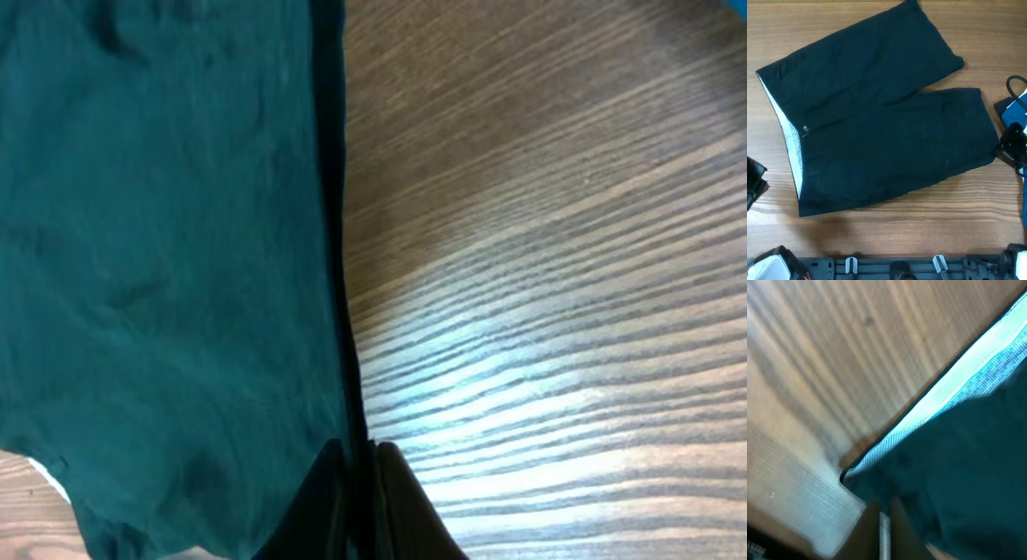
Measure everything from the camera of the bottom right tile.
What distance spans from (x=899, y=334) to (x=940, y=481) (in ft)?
0.489

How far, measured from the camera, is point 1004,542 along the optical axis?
30.7 centimetres

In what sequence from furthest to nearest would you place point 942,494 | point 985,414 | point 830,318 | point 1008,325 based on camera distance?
1. point 942,494
2. point 985,414
3. point 1008,325
4. point 830,318

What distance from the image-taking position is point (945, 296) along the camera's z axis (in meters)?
0.163

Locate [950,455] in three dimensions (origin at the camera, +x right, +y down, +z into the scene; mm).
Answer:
(59, 33, 235)

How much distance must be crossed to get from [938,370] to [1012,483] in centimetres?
16.0

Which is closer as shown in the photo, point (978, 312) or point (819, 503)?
point (978, 312)

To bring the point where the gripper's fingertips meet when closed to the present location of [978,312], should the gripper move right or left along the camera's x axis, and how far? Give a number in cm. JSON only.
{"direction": "right", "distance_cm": 6.4}

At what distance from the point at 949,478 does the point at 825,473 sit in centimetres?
12.0

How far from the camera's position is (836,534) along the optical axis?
0.866ft

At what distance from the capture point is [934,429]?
217mm

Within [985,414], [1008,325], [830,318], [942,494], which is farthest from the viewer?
[942,494]

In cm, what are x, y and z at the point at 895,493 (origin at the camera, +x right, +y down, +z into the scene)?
(0.8, 7.1, 24.3)

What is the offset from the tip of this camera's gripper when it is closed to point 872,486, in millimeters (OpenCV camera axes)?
(-13, 28, 139)

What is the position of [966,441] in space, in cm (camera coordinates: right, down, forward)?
(7.3, 1.9, 23.0)

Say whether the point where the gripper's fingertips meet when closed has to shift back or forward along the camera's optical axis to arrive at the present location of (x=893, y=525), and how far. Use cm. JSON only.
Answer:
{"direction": "back", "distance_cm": 2.5}

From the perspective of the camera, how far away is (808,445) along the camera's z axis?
199 millimetres

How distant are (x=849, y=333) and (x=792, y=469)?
0.120 meters

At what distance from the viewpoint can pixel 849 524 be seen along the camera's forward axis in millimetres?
259

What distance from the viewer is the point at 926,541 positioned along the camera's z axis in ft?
0.902

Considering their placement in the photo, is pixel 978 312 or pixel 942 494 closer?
pixel 978 312

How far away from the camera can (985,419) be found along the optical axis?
8.64 inches

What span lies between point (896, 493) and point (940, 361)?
131 mm

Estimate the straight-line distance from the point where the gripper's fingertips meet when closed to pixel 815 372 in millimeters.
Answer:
112

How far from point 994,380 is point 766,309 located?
0.550 feet

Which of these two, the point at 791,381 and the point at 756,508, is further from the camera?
the point at 756,508

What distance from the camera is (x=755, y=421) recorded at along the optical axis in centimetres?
18.0
